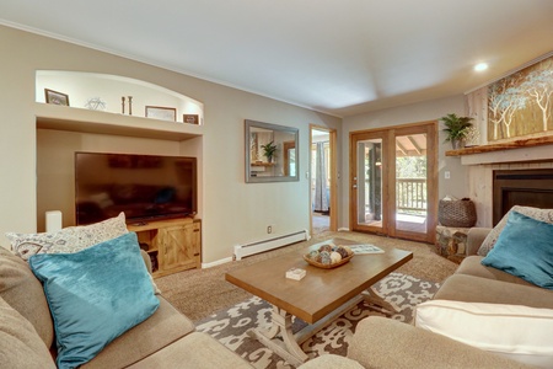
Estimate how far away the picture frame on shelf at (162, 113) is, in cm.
320.9
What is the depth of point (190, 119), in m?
3.275
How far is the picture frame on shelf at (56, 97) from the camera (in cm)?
240.2
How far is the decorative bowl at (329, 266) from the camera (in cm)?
194.5
